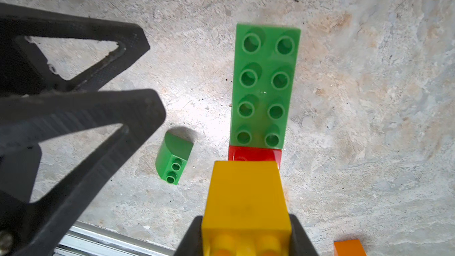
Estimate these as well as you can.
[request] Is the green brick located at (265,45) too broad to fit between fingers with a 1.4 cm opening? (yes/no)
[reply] yes
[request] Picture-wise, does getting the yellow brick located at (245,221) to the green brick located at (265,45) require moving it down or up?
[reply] up
